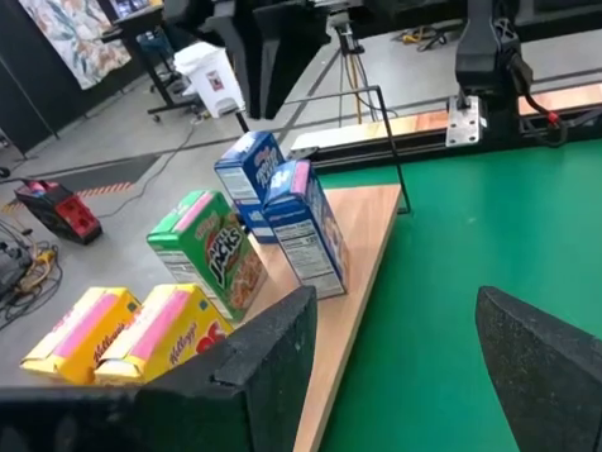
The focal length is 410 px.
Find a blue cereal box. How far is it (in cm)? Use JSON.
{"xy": [299, 214], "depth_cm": 35.4}
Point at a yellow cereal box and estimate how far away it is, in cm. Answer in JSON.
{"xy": [62, 358], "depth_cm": 27.0}
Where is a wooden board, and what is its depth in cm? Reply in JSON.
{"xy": [363, 204], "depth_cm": 53.2}
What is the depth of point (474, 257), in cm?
46.7
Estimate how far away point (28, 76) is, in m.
4.453
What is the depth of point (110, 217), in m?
2.788
